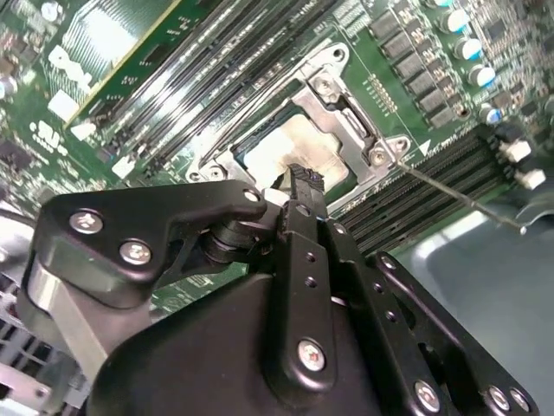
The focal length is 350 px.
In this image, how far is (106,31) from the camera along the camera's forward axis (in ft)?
0.49

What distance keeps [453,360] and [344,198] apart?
110 millimetres

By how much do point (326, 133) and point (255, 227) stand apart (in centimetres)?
7.4

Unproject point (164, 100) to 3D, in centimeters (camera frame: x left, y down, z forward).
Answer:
(5.3, -5.0, 16.2)

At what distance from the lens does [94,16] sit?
0.478ft

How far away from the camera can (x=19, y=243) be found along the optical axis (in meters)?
0.23

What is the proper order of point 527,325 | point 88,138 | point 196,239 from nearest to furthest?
point 196,239 < point 527,325 < point 88,138

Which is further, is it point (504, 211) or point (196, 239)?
point (504, 211)

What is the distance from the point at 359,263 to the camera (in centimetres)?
10.2

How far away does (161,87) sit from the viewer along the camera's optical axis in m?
0.16

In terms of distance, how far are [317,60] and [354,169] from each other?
5.6 cm

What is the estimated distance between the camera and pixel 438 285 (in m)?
0.18

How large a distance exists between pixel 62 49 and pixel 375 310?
168mm

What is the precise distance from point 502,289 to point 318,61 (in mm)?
138

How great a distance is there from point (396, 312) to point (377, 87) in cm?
11.2

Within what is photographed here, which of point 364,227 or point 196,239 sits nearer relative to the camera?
point 196,239

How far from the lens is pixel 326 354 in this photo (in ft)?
0.21

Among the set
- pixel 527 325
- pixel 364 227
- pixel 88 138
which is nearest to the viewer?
pixel 527 325

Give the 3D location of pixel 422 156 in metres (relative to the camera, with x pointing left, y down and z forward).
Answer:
(-0.077, -0.026, 0.180)

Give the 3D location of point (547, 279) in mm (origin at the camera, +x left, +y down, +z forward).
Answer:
(-122, 33, 152)

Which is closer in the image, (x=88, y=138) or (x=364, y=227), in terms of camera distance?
(x=88, y=138)

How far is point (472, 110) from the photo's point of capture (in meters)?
0.17

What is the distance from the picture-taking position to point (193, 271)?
0.10 metres
